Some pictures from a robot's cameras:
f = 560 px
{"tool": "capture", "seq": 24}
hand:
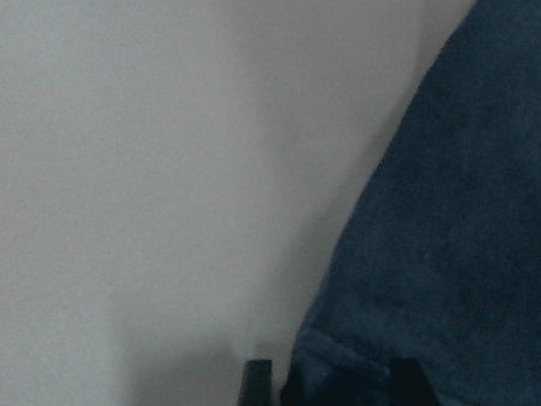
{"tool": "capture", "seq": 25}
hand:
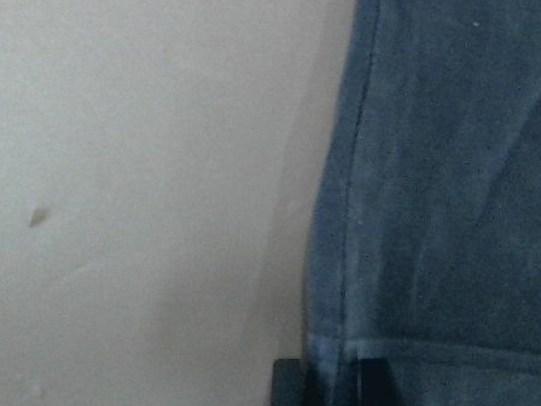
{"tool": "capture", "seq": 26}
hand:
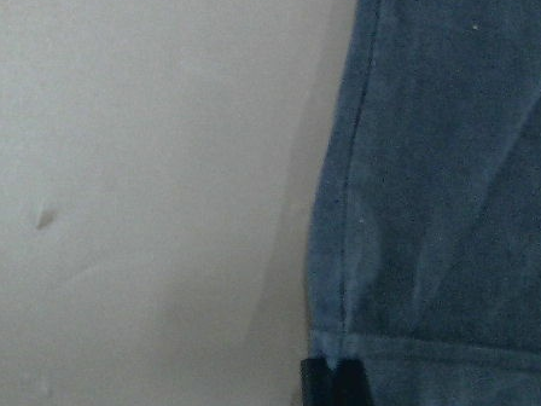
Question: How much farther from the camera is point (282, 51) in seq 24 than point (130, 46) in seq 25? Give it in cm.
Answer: 5.9

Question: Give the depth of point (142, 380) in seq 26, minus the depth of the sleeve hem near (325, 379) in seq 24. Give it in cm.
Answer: -3.7

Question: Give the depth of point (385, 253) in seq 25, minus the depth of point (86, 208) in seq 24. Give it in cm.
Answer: -3.2

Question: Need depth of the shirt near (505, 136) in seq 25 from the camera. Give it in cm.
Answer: 16.1

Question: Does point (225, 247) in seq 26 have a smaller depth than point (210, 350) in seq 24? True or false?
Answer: True

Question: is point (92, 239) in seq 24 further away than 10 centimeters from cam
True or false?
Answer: True

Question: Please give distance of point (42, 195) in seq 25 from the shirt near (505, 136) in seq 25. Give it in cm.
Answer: 12.6

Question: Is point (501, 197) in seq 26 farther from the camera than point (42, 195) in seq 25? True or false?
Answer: True

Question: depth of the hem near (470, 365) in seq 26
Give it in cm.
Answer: 15.3

